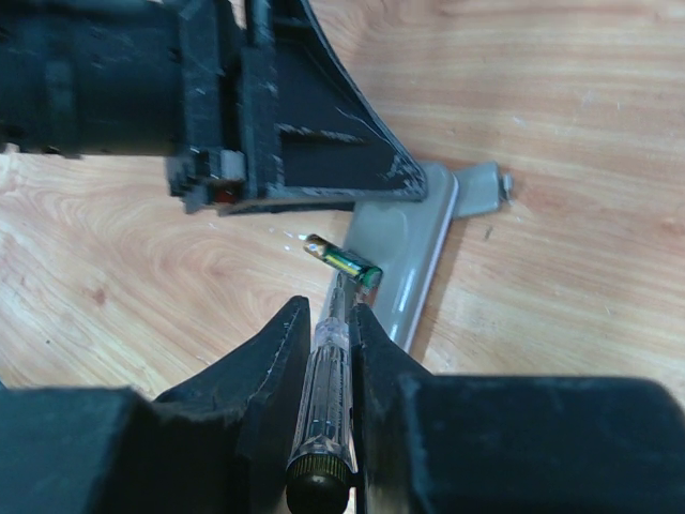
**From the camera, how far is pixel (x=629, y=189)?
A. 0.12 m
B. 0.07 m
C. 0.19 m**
C.

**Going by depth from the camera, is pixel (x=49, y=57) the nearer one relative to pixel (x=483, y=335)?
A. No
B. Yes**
B.

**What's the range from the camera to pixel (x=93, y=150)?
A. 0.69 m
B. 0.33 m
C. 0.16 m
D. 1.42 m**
C.

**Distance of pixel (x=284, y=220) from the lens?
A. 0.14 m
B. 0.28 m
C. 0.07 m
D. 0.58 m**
B.

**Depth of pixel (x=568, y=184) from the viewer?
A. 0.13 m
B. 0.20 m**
B.

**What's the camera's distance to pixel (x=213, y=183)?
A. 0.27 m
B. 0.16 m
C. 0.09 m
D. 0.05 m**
B.

